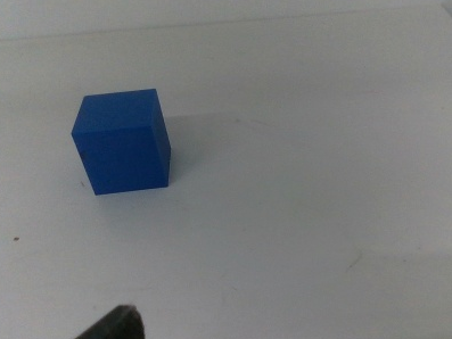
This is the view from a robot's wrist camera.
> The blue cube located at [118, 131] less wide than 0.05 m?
No.
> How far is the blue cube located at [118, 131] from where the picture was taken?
33.6 cm.
